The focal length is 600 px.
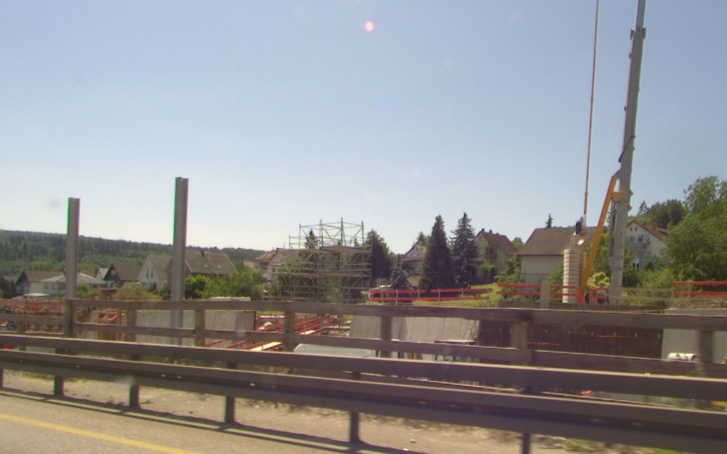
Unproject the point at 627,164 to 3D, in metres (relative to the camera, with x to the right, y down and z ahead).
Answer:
(17.67, -4.06, 39.38)

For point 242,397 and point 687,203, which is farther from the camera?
point 687,203

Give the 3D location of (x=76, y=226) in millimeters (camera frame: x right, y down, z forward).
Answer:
(-8404, 62, 19045)

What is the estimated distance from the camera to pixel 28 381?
1147 cm

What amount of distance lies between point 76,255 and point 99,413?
11817mm

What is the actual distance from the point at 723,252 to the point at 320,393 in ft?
205

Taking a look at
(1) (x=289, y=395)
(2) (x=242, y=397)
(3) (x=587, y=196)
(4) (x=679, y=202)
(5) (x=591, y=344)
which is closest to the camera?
(1) (x=289, y=395)

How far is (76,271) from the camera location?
19.0 meters

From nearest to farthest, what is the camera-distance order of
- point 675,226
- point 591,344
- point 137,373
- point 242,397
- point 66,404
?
point 242,397, point 137,373, point 66,404, point 591,344, point 675,226

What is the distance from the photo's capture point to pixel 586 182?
41.1 m

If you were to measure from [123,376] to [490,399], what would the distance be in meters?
4.96

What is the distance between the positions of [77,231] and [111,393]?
10579mm

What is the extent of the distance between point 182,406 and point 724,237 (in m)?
60.2

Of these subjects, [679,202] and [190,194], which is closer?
[190,194]

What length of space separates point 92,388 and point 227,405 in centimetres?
383

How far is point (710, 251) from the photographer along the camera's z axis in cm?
5681

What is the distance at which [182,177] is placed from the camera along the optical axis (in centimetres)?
1590

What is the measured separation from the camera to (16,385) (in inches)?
428

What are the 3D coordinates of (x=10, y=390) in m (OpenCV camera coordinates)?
(-5.77, 2.63, 10.43)

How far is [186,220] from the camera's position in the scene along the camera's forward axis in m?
16.0

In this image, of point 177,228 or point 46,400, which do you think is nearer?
point 46,400

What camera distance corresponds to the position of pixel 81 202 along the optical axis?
1911cm

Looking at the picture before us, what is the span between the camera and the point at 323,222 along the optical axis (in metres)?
51.6
